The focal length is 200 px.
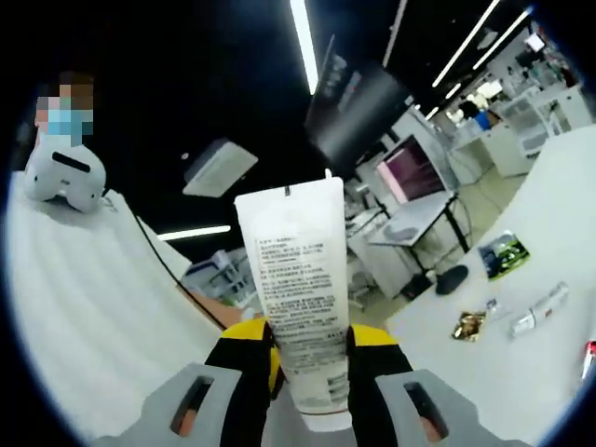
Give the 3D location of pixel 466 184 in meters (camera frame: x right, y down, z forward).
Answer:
(2.829, -0.883, 2.675)

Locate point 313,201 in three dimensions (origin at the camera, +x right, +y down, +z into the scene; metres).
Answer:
(0.002, -0.015, 0.093)

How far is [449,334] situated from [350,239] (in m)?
1.545

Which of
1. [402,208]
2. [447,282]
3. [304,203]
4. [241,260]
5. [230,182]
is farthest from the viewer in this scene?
[241,260]

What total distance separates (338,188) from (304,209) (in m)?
0.019

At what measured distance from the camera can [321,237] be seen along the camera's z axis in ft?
0.312

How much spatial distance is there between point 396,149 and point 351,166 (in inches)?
9.41

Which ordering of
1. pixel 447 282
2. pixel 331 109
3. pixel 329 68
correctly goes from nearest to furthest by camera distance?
pixel 447 282 < pixel 329 68 < pixel 331 109

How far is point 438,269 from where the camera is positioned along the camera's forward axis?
1616 mm

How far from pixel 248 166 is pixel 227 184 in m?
0.434

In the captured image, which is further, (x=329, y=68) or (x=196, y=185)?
(x=196, y=185)

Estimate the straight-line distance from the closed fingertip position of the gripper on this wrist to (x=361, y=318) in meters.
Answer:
2.037

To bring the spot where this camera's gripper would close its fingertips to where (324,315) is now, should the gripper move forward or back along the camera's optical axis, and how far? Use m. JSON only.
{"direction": "back", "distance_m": 0.027}

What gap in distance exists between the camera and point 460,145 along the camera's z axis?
2290 mm

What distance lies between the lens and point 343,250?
97 millimetres

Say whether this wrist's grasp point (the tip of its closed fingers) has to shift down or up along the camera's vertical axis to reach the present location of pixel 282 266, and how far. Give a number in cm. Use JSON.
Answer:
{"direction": "up", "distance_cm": 3.9}

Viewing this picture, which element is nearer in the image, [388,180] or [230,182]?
[388,180]

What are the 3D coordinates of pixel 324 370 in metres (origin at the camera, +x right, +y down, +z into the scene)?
(0.010, 0.092, 0.109)

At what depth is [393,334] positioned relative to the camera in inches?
15.48

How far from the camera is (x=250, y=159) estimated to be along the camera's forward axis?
2.566m

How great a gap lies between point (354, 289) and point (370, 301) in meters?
0.268

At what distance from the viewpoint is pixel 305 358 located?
0.105 metres

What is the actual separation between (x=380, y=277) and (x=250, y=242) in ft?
6.159

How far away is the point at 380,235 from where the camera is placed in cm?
73.6

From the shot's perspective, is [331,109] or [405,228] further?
[331,109]

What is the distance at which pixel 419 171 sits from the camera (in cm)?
59.9

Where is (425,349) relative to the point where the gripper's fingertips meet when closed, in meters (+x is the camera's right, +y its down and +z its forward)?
(0.207, 0.166, 0.153)
